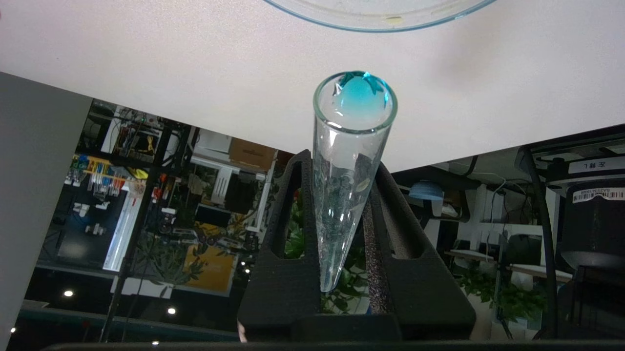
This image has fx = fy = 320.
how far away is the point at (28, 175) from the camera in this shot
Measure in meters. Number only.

0.62

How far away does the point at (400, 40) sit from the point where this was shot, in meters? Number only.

0.17

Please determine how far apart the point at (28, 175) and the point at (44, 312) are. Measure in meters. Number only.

3.14

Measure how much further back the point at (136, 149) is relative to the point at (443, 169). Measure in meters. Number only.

0.38

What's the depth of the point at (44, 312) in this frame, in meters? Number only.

2.83

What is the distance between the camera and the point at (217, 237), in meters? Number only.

2.85

